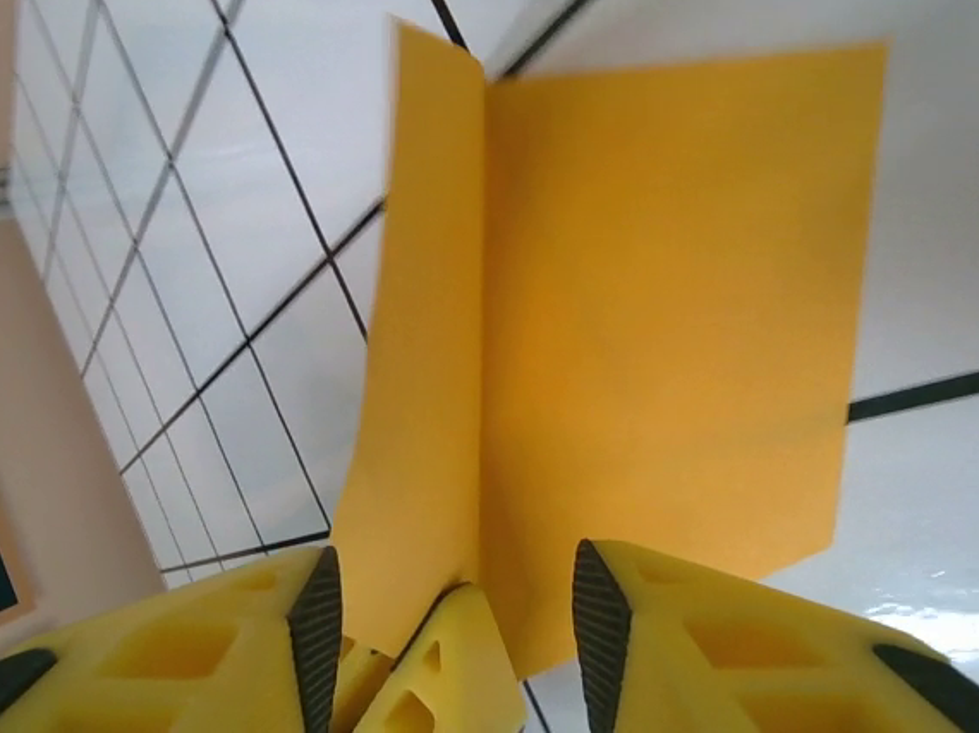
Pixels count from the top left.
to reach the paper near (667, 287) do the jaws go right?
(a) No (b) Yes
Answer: (b)
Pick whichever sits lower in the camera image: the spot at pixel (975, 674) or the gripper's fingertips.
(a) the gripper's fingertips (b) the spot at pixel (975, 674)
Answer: (b)
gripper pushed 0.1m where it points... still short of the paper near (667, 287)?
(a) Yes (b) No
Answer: (b)
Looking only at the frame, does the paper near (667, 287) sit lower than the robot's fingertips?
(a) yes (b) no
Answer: (b)
